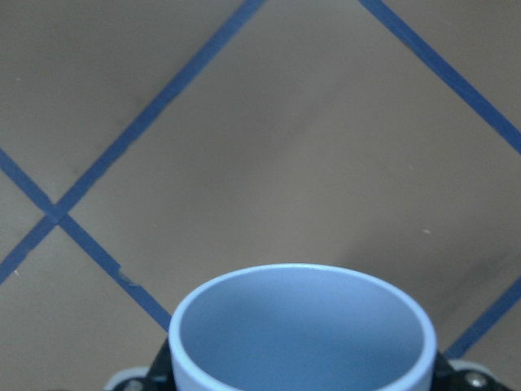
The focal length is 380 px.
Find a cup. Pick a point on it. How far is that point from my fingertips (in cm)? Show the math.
Where the fingertips would meet: at (290, 333), depth ~ 16.0 cm
Cup: at (282, 326), depth ~ 15.3 cm
Ahead = object depth - fingertip depth = 15.3 - 16.0 = -0.7 cm
Right of the fingertips ~ -0.4 cm
Down from the fingertips ~ -0.5 cm
Distance = sqrt(ahead**2 + right**2 + down**2) = sqrt((-0.7)**2 + (-0.4)**2 + (-0.5)**2) = 0.9 cm
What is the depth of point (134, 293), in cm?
24.7
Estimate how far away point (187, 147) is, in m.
0.245
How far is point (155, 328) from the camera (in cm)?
24.6
